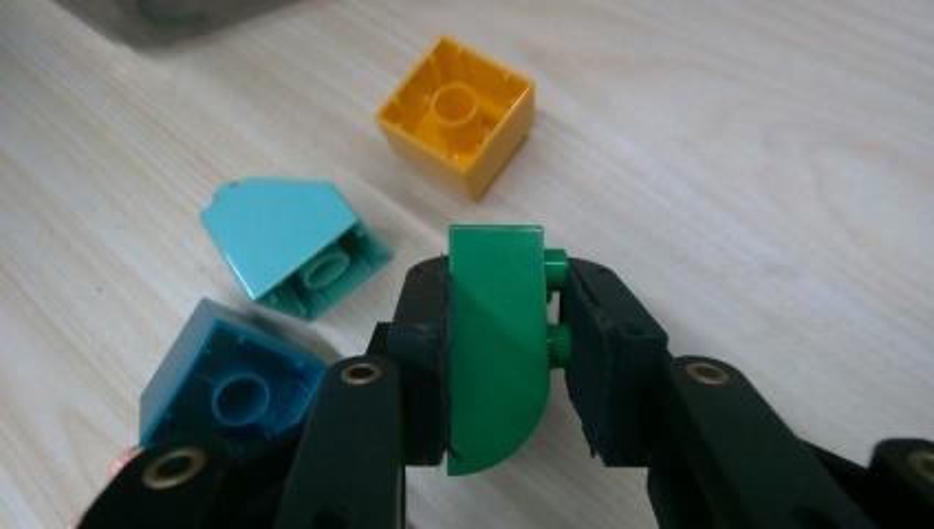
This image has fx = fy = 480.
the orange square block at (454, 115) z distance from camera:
13.5 cm
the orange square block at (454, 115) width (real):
3.5 cm
